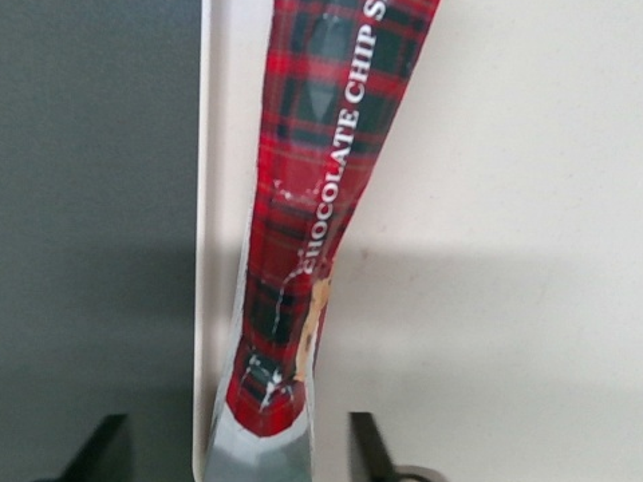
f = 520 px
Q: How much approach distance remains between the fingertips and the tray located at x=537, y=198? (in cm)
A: 5.9
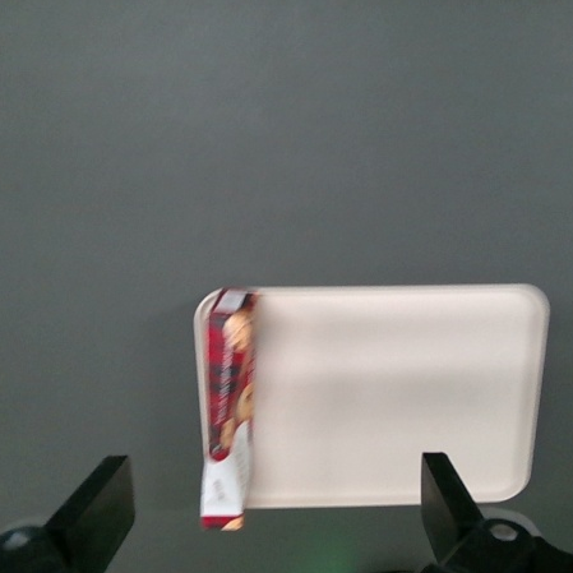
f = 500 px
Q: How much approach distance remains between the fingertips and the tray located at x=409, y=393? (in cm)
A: 34.8
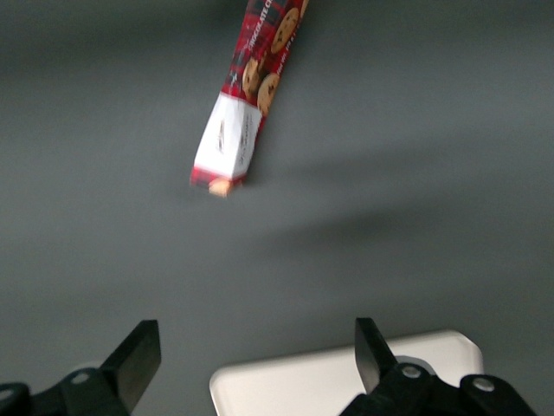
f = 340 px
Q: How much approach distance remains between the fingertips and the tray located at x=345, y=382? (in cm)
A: 25.3
